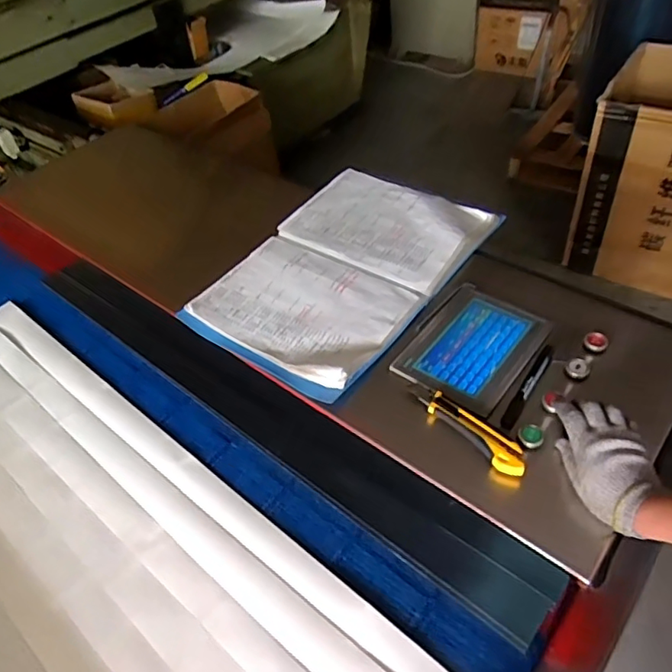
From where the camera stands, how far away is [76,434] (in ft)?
2.372

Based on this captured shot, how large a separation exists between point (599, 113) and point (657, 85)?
0.356 meters

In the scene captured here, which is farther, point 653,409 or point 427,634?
point 653,409

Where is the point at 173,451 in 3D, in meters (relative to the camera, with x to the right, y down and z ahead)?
(-0.202, 0.144, 0.688)

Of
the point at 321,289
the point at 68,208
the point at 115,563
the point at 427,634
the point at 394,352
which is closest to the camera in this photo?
the point at 427,634

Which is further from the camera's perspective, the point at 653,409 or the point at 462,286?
the point at 462,286

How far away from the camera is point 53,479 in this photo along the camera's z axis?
68.0 cm

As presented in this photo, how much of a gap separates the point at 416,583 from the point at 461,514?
0.087 m

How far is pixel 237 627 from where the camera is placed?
54.2 cm

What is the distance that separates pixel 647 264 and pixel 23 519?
1.732 meters

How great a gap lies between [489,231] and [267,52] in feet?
6.664

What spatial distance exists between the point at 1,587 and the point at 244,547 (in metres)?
0.263

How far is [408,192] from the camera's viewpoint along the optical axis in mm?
984

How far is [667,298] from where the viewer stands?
1.706 meters

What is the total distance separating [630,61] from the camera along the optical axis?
163.3 centimetres

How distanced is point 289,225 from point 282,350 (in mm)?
276

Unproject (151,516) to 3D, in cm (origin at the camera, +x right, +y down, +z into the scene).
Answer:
(-21.2, 20.7, 63.5)

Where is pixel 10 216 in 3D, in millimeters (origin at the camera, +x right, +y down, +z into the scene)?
(-665, -244, 1129)

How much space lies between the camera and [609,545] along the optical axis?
56.2 cm

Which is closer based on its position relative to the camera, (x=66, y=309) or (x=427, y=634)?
(x=427, y=634)

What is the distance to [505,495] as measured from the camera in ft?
2.083

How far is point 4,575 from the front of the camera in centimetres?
60.0

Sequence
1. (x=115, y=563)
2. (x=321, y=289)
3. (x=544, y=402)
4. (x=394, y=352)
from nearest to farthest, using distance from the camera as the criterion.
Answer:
(x=115, y=563)
(x=544, y=402)
(x=394, y=352)
(x=321, y=289)
